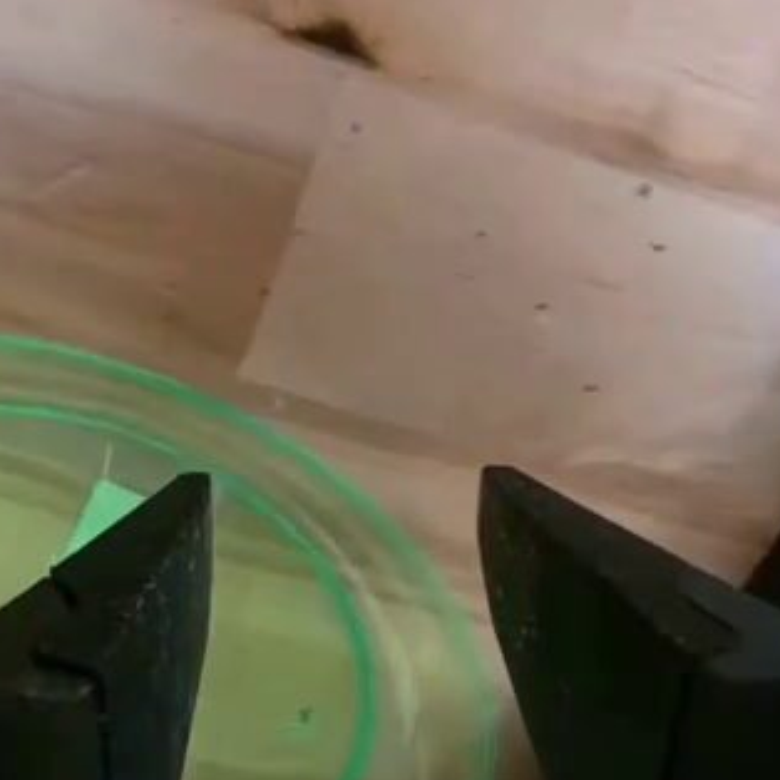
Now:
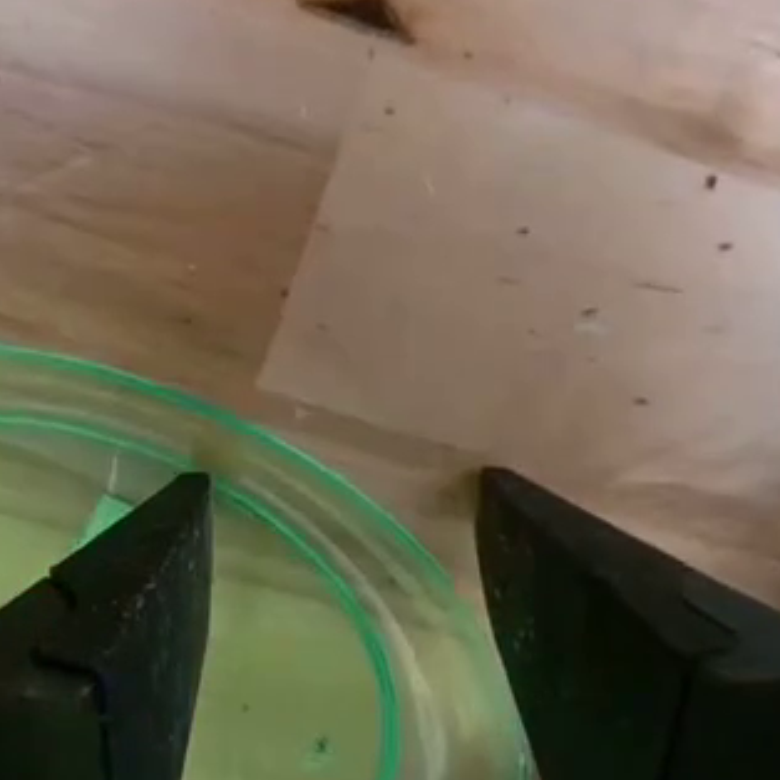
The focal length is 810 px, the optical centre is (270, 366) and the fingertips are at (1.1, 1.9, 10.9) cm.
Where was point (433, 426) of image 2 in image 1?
[405, 412]
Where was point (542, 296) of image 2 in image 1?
[499, 294]
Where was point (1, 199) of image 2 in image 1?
[9, 207]
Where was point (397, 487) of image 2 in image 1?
[371, 469]
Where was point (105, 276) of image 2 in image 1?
[103, 277]
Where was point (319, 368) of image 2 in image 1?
[297, 360]
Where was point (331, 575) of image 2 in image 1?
[314, 553]
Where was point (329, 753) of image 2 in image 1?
[311, 723]
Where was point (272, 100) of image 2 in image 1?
[252, 118]
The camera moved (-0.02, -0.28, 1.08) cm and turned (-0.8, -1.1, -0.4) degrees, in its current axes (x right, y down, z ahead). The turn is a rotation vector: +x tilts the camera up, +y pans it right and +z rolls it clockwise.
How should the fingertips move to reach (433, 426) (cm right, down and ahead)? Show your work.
In image 1: (405, 412)
Lens distortion: small
With the camera's turn undone = (405, 412) rotated by (0.8, 1.1, 0.4) degrees = (421, 402)
Disparity in y = 402 − 426 = -24 px
Pixels from centre = 402 − 366 = 36 px
Depth = (focal length × move down − pixels from centre × move ahead) ÷ disparity = (810 × (-0.28) − 36 × 1.08) ÷ (-24) = (-226.8 − 38.88) ÷ (-24) = -265.68 ÷ (-24) = 11.1 cm
Right of the camera = (x − centre x) × depth ÷ focal length = (433 − 270) × 11.1 ÷ 810 = 2.2 cm
Down from the camera = (y − centre y) × depth ÷ focal length = (426 − 366) × 11.1 ÷ 810 = 0.8 cm
From the fingertips = (right, down, depth) − fingertips = (2.2, 0.8, 11.1) − (1.1, 1.9, 10.9) = (1.1, -1.1, 0.2) cm
Between the fingers? maybe
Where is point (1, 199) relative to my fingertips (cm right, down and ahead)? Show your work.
In image 1: (9, 207)
Lens distortion: small
With the camera's turn undone = (9, 207) rotated by (0.8, 1.1, 0.4) degrees = (26, 194)
Disparity in x = 26 − 1 = 25 px
Pixels from centre = 26 − 270 = -244 px
Depth = (focal length × move right − pixels from centre × move ahead) ÷ disparity = (810 × (-0.02) − (-244) × 1.08) ÷ 25 = (-16.2 − (-263.52)) ÷ 25 = 247.32 ÷ 25 = 9.9 cm
Right of the camera = (x − centre x) × depth ÷ focal length = (1 − 270) × 9.9 ÷ 810 = -3.3 cm
Down from the camera = (y − centre y) × depth ÷ focal length = (199 − 366) × 9.9 ÷ 810 = -2.0 cm
From the fingertips = (right, down, depth) − fingertips = (-3.3, -2.0, 9.9) − (1.1, 1.9, 10.9) = (-4.4, -3.9, -1.0) cm
Between the fingers? no
